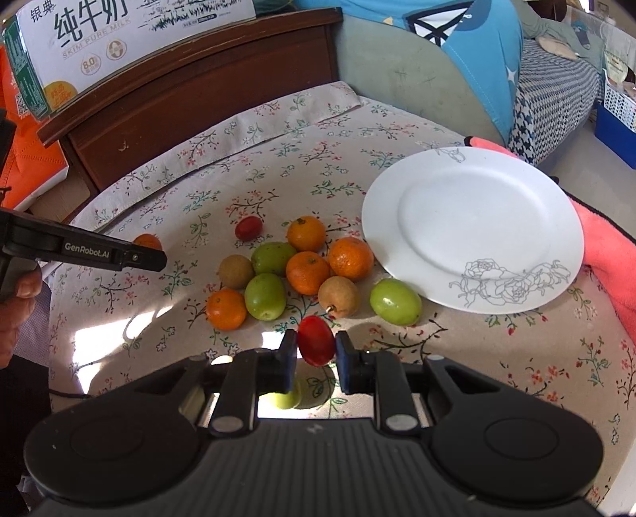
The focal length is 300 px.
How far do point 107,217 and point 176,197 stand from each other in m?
0.107

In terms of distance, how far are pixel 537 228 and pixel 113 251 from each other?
1.063ft

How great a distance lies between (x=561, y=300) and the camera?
179 mm

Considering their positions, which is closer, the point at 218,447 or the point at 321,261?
the point at 218,447

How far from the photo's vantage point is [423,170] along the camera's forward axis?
28.3 centimetres

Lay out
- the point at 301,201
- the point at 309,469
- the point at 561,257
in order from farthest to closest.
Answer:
the point at 301,201 → the point at 561,257 → the point at 309,469

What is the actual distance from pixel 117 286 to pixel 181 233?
9.1 cm

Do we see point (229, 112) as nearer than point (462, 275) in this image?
No

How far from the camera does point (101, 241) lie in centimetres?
14.5

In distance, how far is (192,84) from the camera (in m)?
0.330

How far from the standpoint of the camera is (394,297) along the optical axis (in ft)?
0.597

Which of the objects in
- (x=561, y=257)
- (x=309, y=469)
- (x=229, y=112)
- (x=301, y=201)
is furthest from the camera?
(x=229, y=112)

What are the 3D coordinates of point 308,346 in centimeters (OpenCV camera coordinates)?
(-0.2, 3.5, 13.1)

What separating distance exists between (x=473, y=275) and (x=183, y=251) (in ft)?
0.858

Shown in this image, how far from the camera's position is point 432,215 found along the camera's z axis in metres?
0.247

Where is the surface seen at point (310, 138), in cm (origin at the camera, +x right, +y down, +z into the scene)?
(-0.4, -17.9, 38.3)

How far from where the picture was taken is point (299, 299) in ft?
0.717

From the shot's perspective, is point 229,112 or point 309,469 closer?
point 309,469

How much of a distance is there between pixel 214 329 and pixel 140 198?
24.7cm

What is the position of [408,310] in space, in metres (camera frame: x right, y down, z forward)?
(0.059, 0.027, 0.178)

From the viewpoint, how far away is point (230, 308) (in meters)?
0.198

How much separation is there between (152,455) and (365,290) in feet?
0.609

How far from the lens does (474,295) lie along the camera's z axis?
18.0 centimetres
